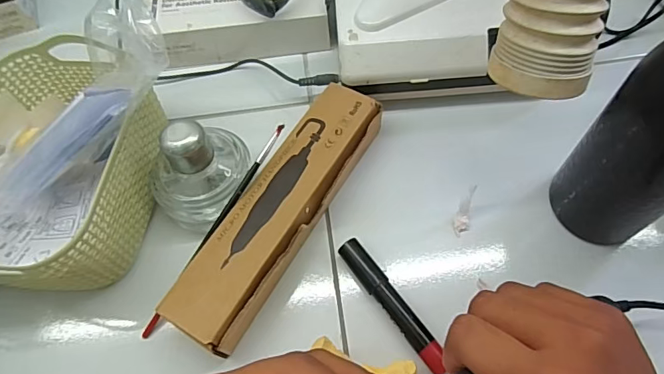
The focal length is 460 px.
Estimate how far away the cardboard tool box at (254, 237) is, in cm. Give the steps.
Opposite edges: (354, 90), (189, 337)
True size: about 21.8 cm
Size in the image = sqrt((354 - 189)^2 + (337 - 90)^2) = 297 px
Depth = focal length * true size / size in the image = 460 * 21.8 / 297 = 33.8 cm
